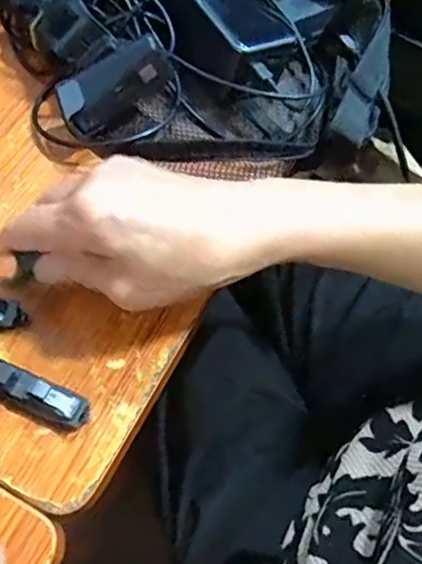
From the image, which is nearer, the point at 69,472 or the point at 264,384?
the point at 69,472

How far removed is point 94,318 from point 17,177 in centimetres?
11.5

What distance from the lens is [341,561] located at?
30.7 cm

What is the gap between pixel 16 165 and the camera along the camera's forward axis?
0.392 metres

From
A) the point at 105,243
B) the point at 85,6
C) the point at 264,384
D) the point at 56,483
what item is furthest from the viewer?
the point at 264,384

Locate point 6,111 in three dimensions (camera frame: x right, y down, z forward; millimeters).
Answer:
(-144, -119, 408)

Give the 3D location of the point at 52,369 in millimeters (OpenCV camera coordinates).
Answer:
(-89, 49, 335)

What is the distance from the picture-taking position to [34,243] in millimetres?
297

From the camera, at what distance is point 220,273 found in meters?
0.286

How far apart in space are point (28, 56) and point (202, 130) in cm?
14.0

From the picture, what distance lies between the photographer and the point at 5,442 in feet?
1.049

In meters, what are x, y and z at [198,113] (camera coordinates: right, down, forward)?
(-0.009, -0.120, 0.415)

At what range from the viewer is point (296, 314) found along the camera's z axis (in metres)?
0.515

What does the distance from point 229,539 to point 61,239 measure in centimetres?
23.8

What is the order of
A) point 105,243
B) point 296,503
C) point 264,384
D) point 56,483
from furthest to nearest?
point 264,384 → point 296,503 → point 56,483 → point 105,243

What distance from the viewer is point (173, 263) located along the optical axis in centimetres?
28.1

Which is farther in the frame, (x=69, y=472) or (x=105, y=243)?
(x=69, y=472)

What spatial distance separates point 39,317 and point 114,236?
99 mm

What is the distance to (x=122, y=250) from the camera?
27.7 centimetres

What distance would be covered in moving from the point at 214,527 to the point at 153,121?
10.97 inches

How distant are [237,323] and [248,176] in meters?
0.147

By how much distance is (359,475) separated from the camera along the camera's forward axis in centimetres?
35.5
